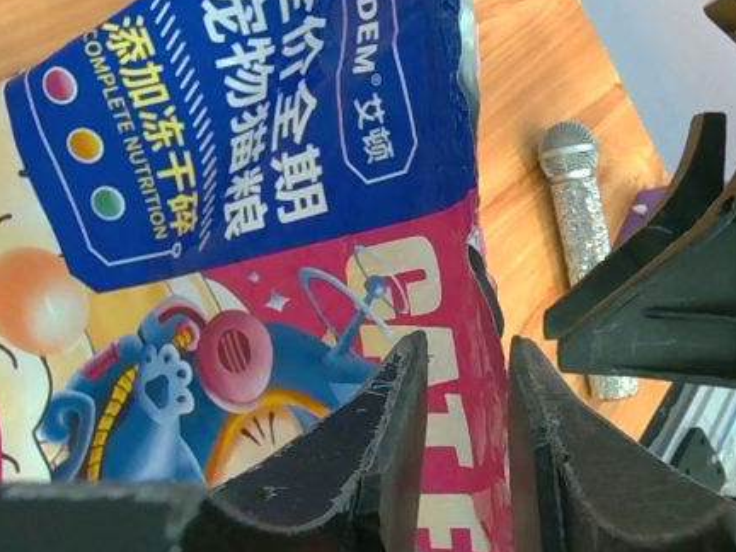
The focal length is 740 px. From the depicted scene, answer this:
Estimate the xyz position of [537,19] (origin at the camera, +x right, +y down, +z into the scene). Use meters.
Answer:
(0.153, -0.231, 0.645)

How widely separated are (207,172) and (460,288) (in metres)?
0.11

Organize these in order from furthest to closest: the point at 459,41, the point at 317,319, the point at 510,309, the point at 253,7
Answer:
the point at 510,309 > the point at 253,7 > the point at 317,319 > the point at 459,41

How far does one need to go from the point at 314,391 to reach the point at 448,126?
0.09m

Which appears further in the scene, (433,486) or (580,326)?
(580,326)

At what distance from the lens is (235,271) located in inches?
9.45

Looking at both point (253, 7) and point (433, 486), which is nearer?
point (433, 486)

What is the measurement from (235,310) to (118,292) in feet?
0.19

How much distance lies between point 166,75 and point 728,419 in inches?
26.93

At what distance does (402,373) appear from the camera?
0.397ft

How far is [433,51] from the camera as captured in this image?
188mm

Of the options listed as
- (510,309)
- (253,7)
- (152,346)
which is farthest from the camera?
(510,309)

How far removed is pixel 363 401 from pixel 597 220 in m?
0.52

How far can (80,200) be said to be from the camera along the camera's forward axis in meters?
0.27

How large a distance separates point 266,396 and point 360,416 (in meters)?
0.14

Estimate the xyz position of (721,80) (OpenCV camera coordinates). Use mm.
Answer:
(350, -194, 685)

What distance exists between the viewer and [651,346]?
0.25 metres

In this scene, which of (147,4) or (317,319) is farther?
(147,4)

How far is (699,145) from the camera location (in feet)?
0.97

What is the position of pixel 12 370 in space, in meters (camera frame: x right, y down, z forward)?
(-0.129, 0.035, 0.291)

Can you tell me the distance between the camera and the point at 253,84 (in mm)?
247

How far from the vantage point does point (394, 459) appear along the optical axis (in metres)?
0.10

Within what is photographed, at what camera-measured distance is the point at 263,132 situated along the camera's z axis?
23.7 cm
